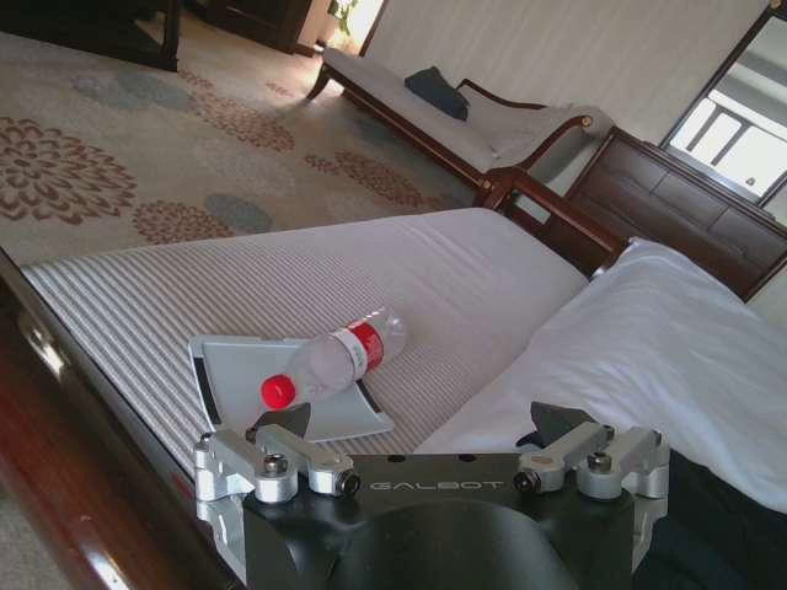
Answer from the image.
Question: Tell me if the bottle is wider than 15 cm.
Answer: No

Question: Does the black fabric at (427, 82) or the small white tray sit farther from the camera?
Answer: The black fabric

